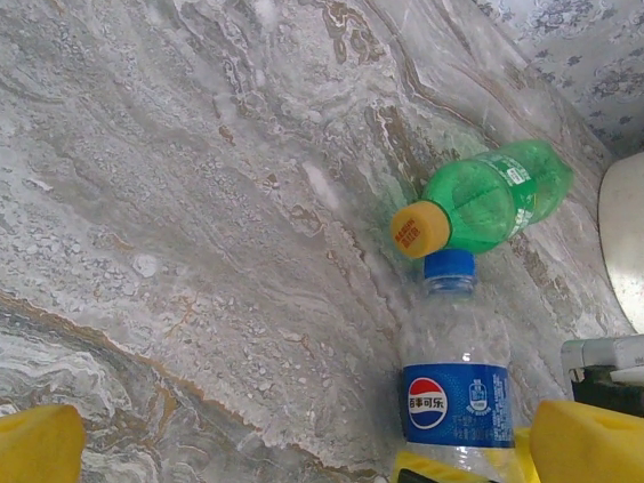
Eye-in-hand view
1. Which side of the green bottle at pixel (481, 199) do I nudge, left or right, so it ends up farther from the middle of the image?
Left.
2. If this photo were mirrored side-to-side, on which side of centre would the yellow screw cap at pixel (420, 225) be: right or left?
Left.
